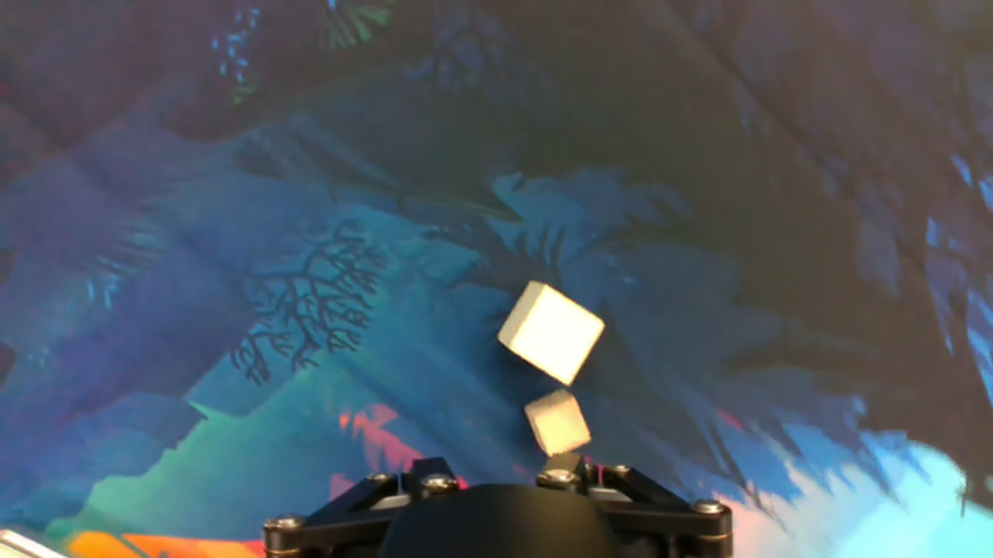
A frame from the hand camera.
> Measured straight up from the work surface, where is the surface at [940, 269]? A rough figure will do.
0 centimeters
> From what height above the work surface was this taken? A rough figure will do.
31 centimeters
